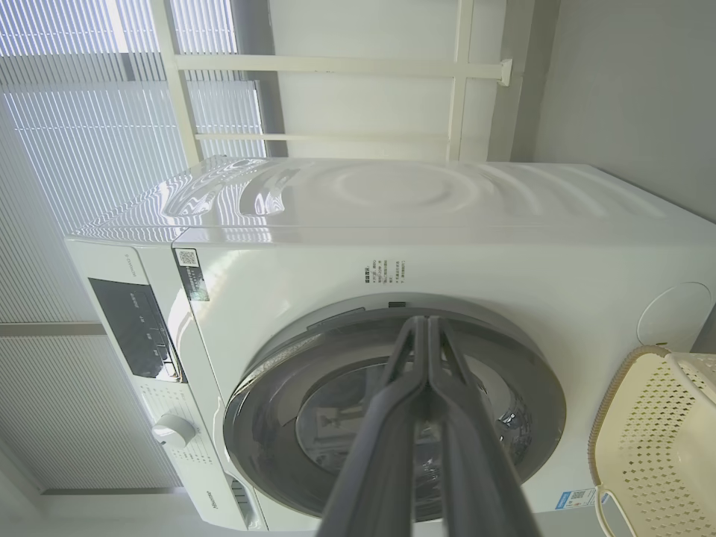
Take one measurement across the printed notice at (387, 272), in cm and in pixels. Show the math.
Real size ≈ 4.5 cm
Opposite edges: (364, 272), (405, 272)
Size in the image = 405 - 364 = 41 px
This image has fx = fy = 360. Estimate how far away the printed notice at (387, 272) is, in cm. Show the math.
Depth = focal length * real size / size in the image = 360 * 4.5 / 41 = 39.5 cm
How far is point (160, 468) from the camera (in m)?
1.707
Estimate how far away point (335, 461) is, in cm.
56.9
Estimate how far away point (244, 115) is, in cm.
102.6
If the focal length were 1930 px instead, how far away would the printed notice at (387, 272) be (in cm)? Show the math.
Depth = focal length * real size / size in the image = 1930 * 4.5 / 41 = 211.8 cm
